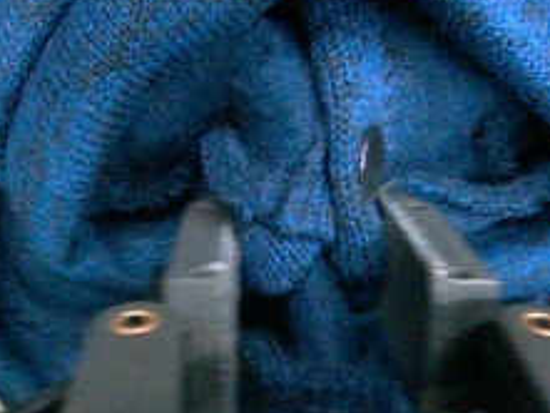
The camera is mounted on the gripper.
For the surface at (153, 314) versus the surface at (48, 317), closer to the camera is the surface at (153, 314).
The distance of the surface at (48, 317) from the blue knit garment at pixel (279, 90) is about 7.7 cm.
From the viewpoint of this photo, the blue knit garment at pixel (279, 90) is 9.2 cm away.
